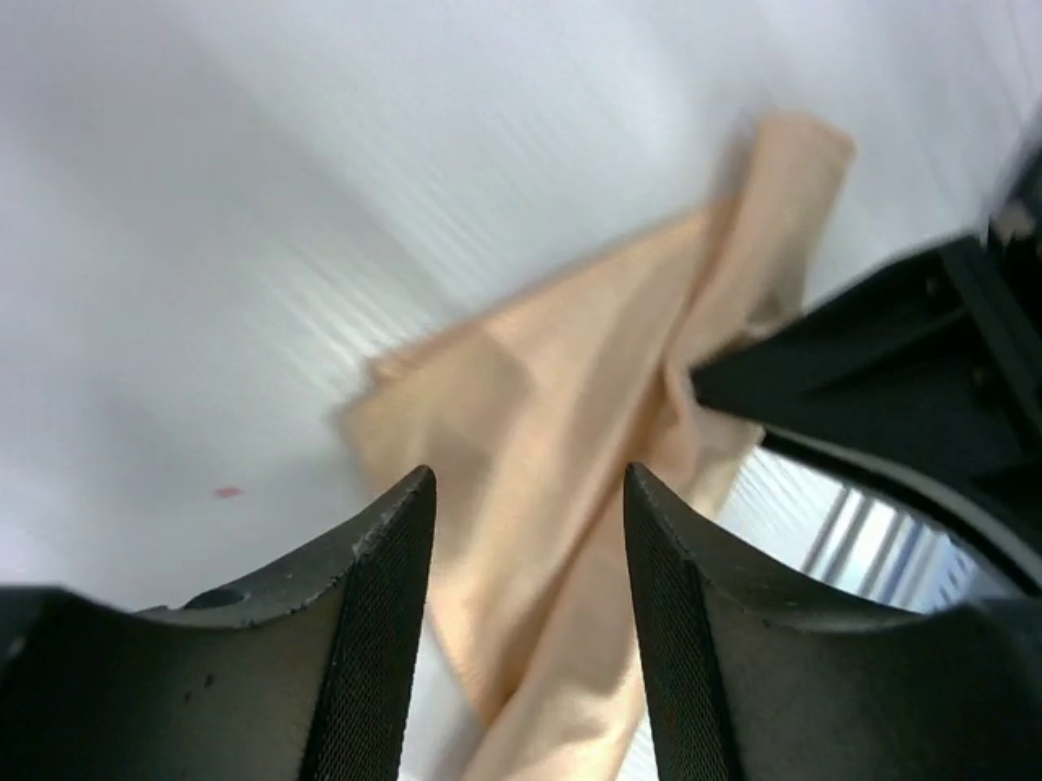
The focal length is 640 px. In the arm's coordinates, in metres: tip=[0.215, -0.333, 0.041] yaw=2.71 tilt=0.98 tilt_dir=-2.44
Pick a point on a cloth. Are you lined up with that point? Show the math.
Cloth: at (529, 405)
Where the gripper would land if lowered vertically: (452, 455)
Gap right in the picture: about 0.026 m
Gap up in the picture: about 0.014 m
Picture right, in the arm's axes = (cos(yaw), sin(yaw)) = (cos(2.71), sin(2.71)) = (-0.908, 0.418)
Picture up, in the arm's axes = (-sin(yaw), cos(yaw)) = (-0.418, -0.908)
Move = gap right * picture right + gap up * picture up = 0.026 * (-0.908, 0.418) + 0.014 * (-0.418, -0.908) = (-0.029, -0.002) m
New position = tip + move = (0.215, -0.333) + (-0.029, -0.002) = (0.186, -0.335) m
Length of the move = sqrt((-0.029)^2 + (-0.002)^2) = 0.029 m
Lined up (within 0.02 m)? 0.029 >= 0.02, so no
